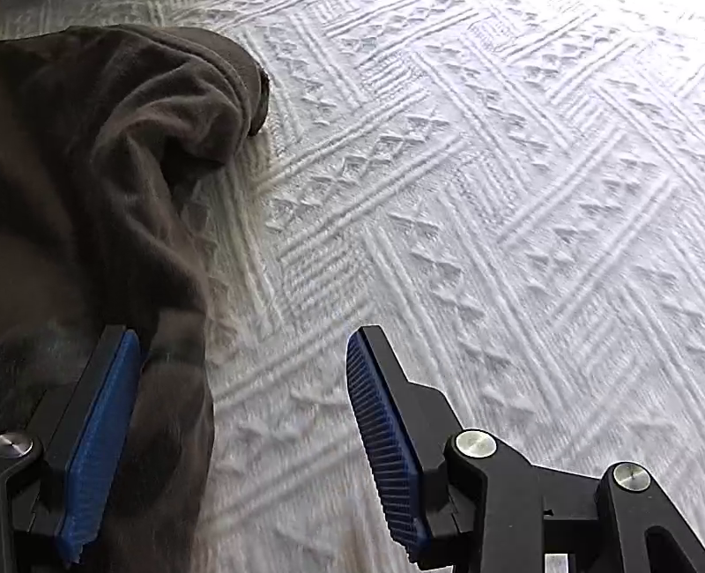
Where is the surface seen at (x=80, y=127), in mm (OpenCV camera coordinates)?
(-97, -56, 171)

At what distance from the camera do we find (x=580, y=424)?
0.473ft

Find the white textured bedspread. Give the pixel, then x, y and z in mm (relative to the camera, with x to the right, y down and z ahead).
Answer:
[555,174], at (79, -40, 196)

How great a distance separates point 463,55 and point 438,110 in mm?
45

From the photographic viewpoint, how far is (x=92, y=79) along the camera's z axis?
173mm

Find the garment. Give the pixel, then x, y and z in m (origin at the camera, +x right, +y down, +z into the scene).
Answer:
(2, 200), at (-0.124, -0.028, 0.163)

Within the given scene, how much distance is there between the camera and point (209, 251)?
17.8 cm

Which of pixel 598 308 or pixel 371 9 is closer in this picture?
pixel 598 308

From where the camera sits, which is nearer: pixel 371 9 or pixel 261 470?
pixel 261 470

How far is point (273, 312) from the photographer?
0.543 feet

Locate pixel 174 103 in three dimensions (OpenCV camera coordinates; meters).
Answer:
(-0.052, -0.054, 0.149)

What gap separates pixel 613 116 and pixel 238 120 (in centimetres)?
16.2

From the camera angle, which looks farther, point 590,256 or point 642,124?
point 642,124

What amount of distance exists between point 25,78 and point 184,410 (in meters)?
0.168

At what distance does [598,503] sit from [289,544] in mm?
80

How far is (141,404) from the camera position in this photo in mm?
113

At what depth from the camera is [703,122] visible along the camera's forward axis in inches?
8.30

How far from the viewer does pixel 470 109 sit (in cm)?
21.6

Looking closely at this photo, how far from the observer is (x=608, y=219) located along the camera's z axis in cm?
18.3
